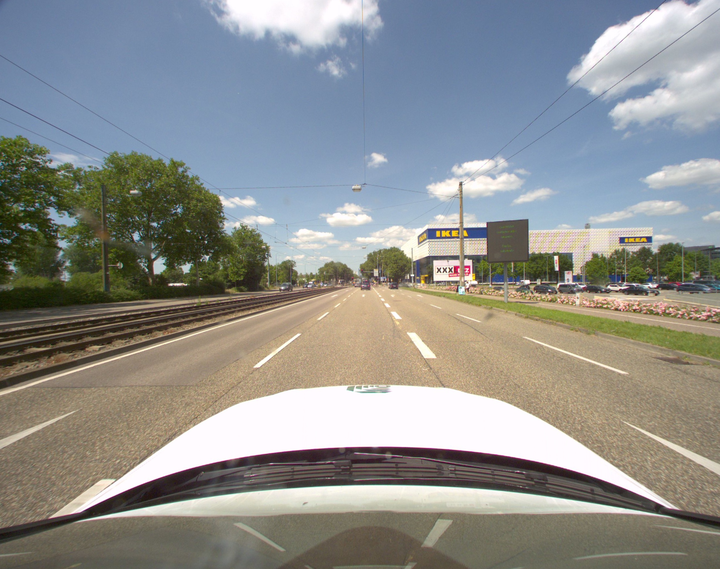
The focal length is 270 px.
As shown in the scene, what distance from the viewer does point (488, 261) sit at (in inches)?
701

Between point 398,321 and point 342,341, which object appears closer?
point 342,341

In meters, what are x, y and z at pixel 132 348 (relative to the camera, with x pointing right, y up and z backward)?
(-5.50, -1.54, -6.38)

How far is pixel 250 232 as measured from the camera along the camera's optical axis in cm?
5915

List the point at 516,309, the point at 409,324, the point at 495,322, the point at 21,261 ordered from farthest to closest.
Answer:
the point at 21,261, the point at 516,309, the point at 495,322, the point at 409,324

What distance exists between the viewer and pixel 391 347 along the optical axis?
6.36 m

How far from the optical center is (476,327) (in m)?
8.96

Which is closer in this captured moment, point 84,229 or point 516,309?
point 516,309

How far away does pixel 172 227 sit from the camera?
1295 inches

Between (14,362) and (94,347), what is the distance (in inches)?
51.1

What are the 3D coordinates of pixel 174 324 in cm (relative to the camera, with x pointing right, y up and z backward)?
(-688, -148, -970)

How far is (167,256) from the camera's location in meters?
36.4

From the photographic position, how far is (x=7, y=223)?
736 inches

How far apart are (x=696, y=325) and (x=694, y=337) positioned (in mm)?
3471

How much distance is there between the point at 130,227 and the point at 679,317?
41.9m

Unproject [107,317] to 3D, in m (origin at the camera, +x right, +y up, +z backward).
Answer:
(-12.09, -1.61, -12.65)

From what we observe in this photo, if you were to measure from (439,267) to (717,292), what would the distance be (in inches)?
1461

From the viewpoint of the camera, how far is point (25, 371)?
4.83 metres

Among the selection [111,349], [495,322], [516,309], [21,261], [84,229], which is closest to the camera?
[111,349]

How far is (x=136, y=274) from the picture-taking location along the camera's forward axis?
34903 millimetres

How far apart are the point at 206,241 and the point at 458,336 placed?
4455 cm

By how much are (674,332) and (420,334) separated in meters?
6.73
